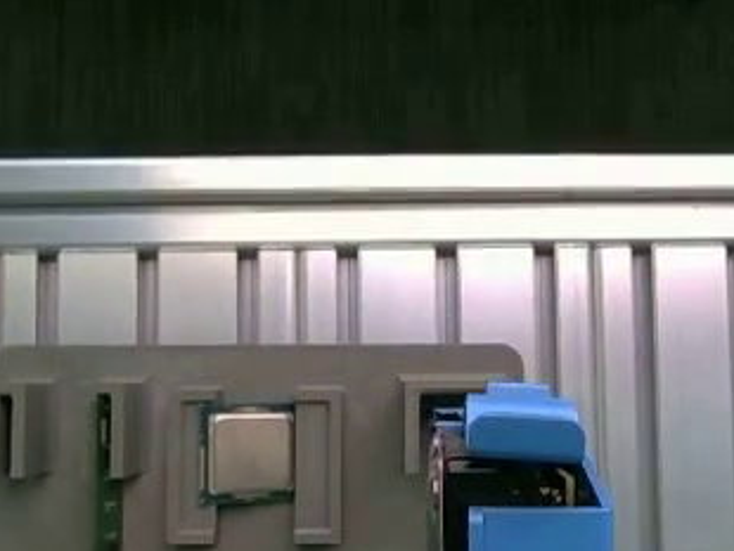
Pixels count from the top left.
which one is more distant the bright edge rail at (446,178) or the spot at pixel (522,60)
The spot at pixel (522,60).

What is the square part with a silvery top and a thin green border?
A computer processor

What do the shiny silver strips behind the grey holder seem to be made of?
Metal, probably aluminium

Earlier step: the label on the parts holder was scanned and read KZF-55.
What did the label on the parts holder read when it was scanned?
KZF-55

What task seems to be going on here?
Computer parts seem to be set out in a holder for handling or assembly.

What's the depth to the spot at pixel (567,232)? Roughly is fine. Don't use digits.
Thirty-eight centimetres.

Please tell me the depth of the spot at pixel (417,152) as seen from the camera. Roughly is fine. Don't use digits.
One hundred twenty-one centimetres.

